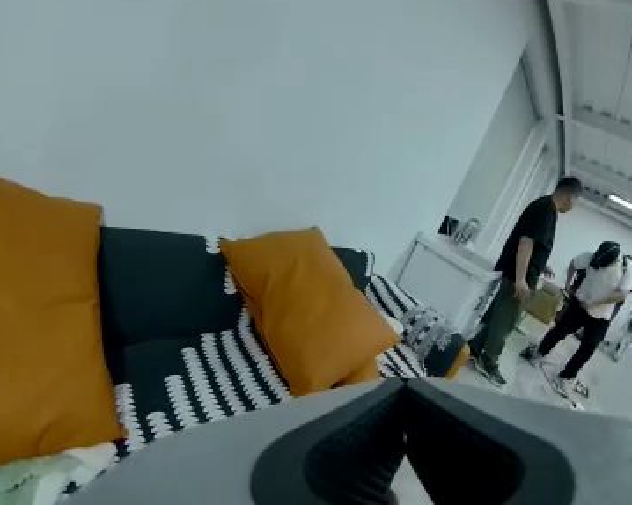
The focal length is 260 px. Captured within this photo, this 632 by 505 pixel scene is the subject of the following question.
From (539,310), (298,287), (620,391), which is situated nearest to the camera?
(298,287)

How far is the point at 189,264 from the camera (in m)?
0.81

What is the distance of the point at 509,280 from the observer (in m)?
1.45

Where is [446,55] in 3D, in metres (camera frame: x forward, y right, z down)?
(0.973, 0.545, -0.950)

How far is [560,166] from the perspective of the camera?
329.7cm

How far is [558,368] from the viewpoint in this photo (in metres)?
1.90

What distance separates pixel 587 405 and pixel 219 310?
3096 millimetres

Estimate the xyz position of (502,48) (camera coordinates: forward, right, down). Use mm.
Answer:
(1116, 1043, -1307)

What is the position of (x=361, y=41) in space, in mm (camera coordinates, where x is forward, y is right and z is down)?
(780, 110, -735)

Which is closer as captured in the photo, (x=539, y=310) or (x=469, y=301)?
(x=469, y=301)

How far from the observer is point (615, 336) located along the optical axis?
2642 millimetres

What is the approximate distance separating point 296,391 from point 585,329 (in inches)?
108.26

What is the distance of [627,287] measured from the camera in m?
1.23

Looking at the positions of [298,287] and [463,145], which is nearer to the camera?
[298,287]

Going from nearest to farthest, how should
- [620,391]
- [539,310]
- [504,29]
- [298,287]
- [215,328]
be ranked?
[298,287] < [215,328] < [504,29] < [620,391] < [539,310]

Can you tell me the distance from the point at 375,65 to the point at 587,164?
4863mm

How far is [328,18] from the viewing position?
69.1 cm

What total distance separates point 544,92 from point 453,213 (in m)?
1.72

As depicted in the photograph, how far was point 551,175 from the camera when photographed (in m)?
3.44

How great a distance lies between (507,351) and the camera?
6.809 feet

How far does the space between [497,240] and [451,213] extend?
1494mm

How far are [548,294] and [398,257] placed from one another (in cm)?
350.9
